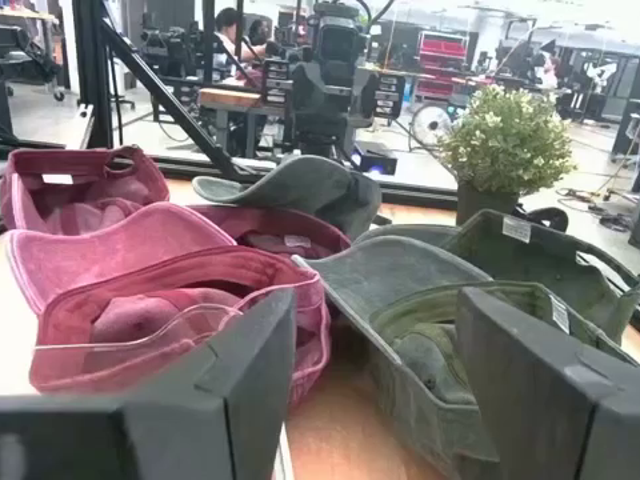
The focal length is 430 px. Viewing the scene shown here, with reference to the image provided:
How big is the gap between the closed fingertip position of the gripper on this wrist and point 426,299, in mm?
268

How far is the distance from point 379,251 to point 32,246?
281 millimetres

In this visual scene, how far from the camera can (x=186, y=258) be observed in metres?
0.36

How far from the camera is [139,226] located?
15.98 inches

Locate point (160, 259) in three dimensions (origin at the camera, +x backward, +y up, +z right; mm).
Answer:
(-380, -17, -139)

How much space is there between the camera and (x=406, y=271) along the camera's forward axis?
39.4 cm

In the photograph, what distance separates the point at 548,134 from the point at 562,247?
0.17m

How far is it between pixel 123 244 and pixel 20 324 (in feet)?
0.32

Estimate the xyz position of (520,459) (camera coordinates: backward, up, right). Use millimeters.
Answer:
(-76, -39, 36)

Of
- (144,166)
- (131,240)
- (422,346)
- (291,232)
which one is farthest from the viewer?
(144,166)

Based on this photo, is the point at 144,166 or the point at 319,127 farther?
the point at 319,127

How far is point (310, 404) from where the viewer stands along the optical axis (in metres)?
0.30

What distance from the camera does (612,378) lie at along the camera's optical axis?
0.06 m

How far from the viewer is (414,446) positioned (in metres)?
0.28

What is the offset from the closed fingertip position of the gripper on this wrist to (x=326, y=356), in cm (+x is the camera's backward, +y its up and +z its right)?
(-16.1, -5.4, -0.9)

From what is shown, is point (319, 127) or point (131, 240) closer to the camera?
point (131, 240)

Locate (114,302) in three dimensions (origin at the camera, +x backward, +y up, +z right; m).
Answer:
(-0.320, -0.045, -0.151)

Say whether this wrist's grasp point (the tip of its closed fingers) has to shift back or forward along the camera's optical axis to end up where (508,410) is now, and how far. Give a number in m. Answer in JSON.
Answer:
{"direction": "back", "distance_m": 0.030}

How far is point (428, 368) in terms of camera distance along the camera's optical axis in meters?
0.31

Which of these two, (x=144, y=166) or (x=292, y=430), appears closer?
(x=292, y=430)

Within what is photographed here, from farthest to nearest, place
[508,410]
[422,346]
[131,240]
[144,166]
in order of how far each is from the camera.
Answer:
[144,166] > [131,240] > [422,346] > [508,410]

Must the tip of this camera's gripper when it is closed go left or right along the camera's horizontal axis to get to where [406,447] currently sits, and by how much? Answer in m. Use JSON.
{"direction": "right", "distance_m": 0.044}

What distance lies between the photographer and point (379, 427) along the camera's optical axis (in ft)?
0.94

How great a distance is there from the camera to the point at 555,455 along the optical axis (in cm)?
6.6

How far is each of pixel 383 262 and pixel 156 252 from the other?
203 millimetres

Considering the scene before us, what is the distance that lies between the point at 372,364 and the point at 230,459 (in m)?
0.27

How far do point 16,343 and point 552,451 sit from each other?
1.218 ft
